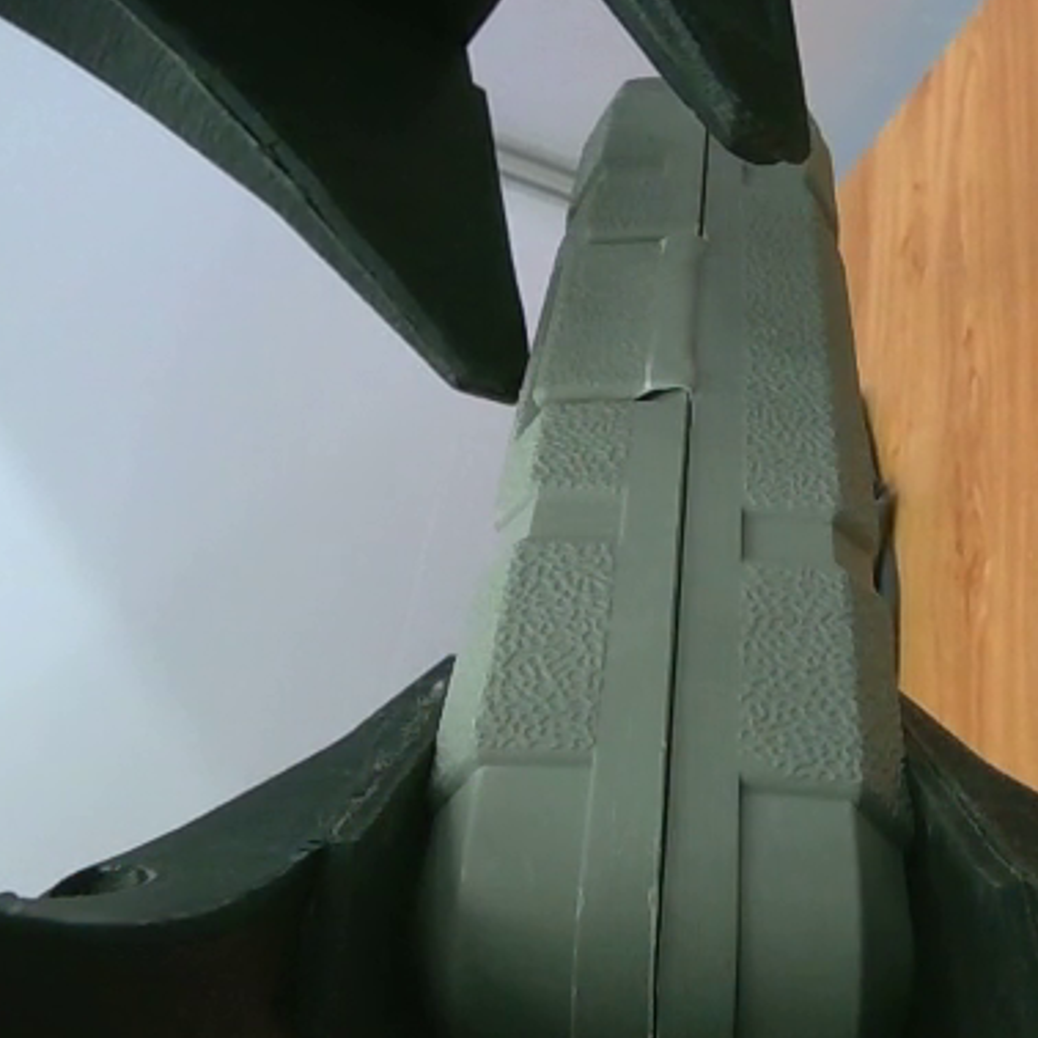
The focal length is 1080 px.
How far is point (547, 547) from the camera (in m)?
0.11
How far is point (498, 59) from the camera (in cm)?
86.6
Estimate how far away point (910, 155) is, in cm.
74.6
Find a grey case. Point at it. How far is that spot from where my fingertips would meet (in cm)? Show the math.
Where the fingertips would meet: at (670, 687), depth ≈ 14.9 cm
Grey case: at (668, 902), depth ≈ 8.8 cm
Ahead = object depth − fingertip depth = 8.8 − 14.9 = -6.1 cm
Right of the fingertips ≈ 0.0 cm
Down from the fingertips ≈ 1.0 cm
Total distance = √(ahead² + right² + down²) = √((-6.1)² + 0.0² + 1.0²) = 6.2 cm
